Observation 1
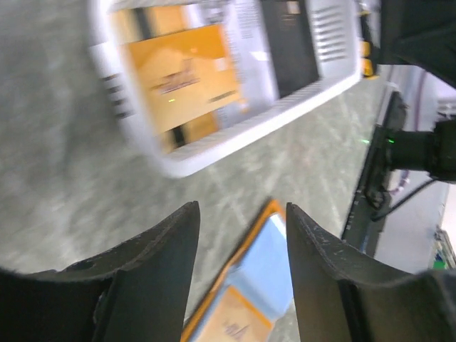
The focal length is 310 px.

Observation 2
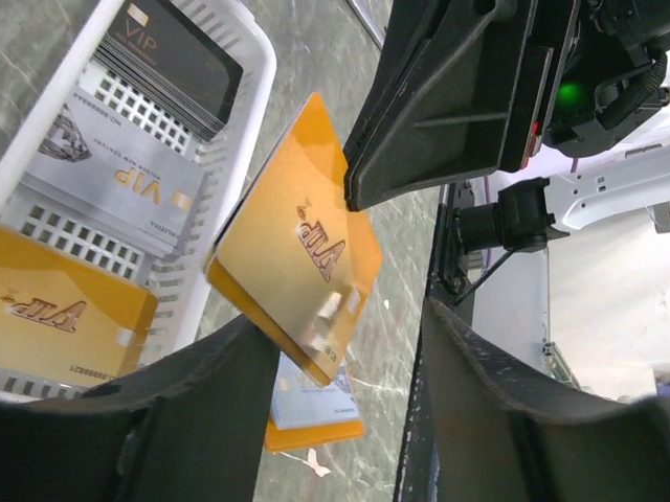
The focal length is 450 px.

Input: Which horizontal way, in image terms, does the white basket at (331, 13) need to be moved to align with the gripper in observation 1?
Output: left
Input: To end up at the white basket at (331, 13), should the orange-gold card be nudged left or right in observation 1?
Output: right
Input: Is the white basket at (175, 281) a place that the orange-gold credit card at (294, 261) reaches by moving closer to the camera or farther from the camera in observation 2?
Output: farther
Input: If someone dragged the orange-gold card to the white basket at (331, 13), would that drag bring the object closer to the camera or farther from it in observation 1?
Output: farther
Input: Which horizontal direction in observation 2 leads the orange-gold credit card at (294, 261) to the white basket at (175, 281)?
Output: left
